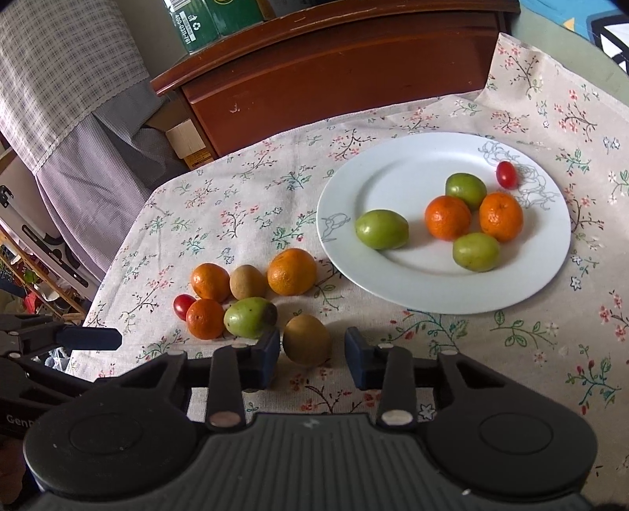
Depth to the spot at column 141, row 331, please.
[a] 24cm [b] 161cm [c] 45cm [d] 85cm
[a]
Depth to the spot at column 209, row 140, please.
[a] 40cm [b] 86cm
[a]
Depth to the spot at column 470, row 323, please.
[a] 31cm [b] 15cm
[b]
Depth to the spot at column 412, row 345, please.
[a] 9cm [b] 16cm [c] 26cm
[b]
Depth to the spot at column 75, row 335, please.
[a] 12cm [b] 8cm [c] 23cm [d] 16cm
[d]
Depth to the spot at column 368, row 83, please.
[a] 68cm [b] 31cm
[b]
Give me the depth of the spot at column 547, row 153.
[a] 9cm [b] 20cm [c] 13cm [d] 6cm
[b]
